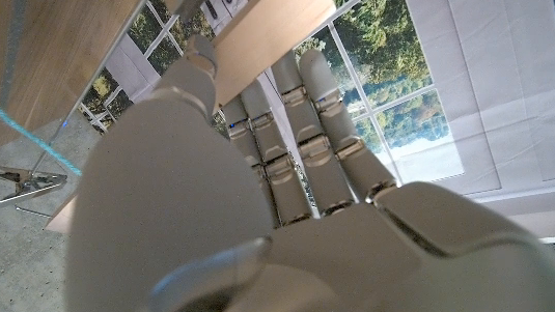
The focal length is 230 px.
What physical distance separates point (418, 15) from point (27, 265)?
1122mm

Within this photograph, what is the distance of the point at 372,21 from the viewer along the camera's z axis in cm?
43.7

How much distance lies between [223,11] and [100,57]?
413mm

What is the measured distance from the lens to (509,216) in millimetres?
556

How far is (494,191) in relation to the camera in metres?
0.54

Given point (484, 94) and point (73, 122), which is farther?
point (73, 122)

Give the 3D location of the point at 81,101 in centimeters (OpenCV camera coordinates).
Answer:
(-70.7, -18.2, 77.9)

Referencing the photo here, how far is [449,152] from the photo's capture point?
0.52 m

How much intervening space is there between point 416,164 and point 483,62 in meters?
0.21

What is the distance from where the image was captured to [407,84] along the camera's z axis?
0.47 metres

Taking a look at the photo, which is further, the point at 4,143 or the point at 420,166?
the point at 4,143

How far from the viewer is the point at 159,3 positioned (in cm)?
52.8

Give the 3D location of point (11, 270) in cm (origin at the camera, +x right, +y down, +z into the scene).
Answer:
(-75.5, 29.8, 58.9)

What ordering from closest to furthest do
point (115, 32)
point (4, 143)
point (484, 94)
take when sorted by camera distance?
point (484, 94)
point (115, 32)
point (4, 143)

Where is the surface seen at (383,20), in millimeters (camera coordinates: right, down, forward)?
(186, -222, 432)

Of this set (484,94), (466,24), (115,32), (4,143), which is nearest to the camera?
(466,24)

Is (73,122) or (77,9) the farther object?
(73,122)

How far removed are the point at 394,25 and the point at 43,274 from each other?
3.567 ft

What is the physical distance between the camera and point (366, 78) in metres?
0.49

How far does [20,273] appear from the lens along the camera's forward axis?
0.60 m

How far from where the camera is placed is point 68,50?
49.1cm

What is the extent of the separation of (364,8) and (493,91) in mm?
264

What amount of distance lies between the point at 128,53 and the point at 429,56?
0.73m
